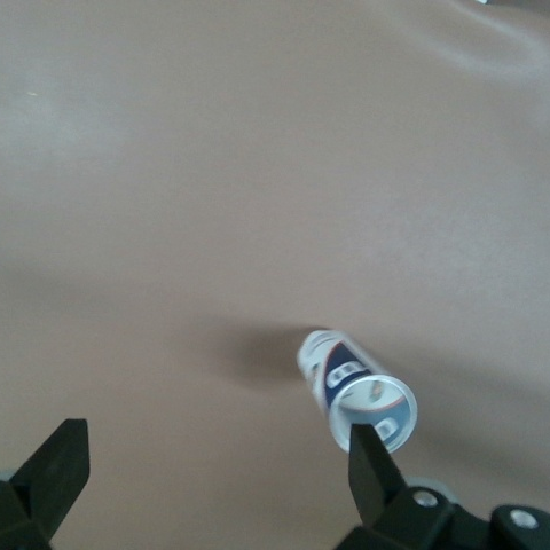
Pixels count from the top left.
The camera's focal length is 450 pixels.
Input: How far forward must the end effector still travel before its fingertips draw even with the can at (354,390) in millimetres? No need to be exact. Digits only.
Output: 219
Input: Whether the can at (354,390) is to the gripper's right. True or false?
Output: True
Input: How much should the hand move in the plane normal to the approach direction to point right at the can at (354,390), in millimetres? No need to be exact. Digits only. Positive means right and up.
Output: 103, -53
